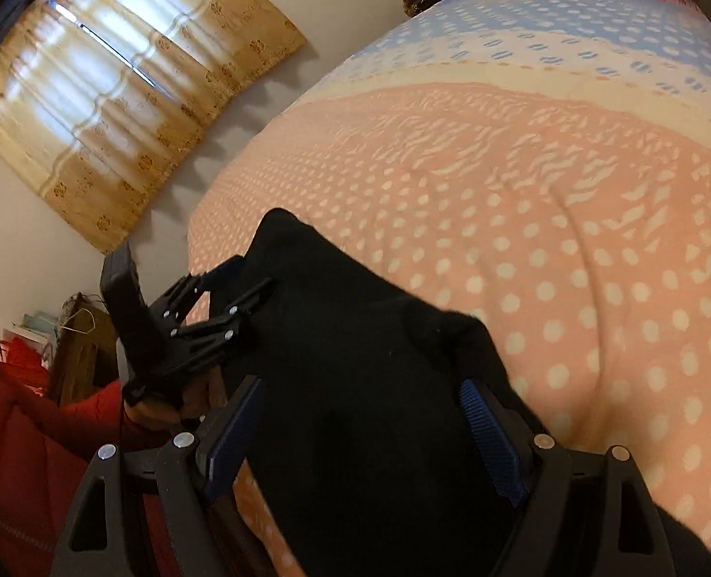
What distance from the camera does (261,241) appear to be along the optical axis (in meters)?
0.284

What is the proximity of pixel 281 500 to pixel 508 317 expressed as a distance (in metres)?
0.157

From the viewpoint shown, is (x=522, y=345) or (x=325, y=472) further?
(x=325, y=472)

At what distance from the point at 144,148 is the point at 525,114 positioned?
1559 millimetres

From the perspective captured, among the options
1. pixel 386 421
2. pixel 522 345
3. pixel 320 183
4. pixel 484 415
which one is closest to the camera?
pixel 484 415

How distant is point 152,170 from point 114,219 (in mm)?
317

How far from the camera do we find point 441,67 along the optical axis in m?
0.294

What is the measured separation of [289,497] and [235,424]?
0.094 meters

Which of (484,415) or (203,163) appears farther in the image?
(203,163)

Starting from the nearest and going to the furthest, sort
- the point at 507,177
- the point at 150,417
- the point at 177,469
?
the point at 177,469
the point at 507,177
the point at 150,417

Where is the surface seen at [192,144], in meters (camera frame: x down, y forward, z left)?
(-0.716, 1.190, 0.807)

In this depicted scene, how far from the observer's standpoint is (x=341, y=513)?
11.6 centimetres

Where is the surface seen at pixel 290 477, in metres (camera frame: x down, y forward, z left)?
(0.107, 0.142, 0.038)

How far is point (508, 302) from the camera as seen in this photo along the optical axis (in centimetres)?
11.7

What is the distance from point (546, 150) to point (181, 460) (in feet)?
0.768

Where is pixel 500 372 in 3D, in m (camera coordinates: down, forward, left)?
(0.034, 0.107, -0.058)

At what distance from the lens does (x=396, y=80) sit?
342 millimetres

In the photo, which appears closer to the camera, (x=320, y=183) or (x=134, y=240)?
(x=320, y=183)

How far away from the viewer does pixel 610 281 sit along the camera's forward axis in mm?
88

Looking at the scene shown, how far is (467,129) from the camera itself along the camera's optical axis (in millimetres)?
205

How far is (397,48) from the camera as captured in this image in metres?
0.461

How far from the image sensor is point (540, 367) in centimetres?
9.8

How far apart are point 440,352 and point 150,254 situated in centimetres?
172.2
